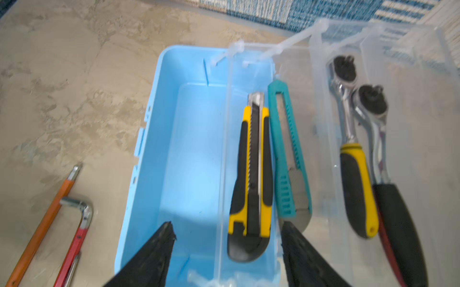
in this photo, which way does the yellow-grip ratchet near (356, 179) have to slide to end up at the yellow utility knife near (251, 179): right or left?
Left.
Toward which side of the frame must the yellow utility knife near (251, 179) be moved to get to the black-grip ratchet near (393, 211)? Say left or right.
Right.
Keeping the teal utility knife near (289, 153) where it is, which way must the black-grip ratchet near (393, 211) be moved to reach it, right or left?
Left.
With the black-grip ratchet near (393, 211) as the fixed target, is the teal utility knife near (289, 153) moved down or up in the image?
Down.
